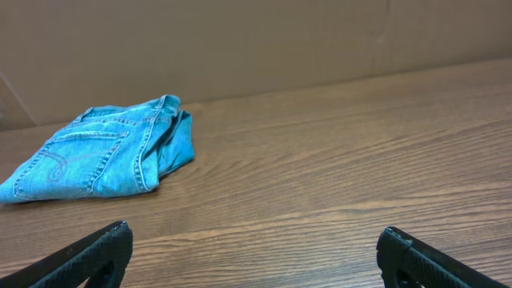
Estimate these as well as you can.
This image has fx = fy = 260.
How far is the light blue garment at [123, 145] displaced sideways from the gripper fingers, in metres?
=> left by 0.204
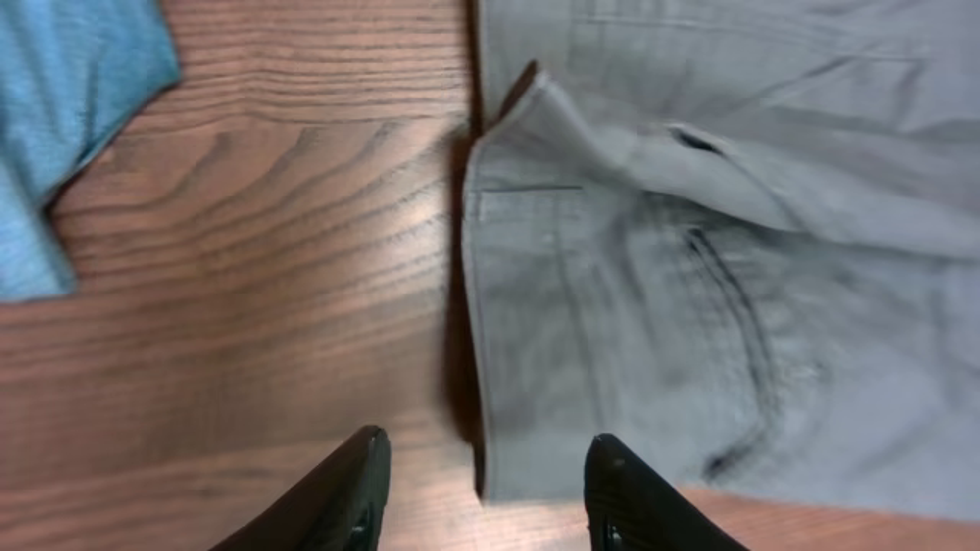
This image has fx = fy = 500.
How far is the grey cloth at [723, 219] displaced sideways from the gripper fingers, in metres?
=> right by 0.109
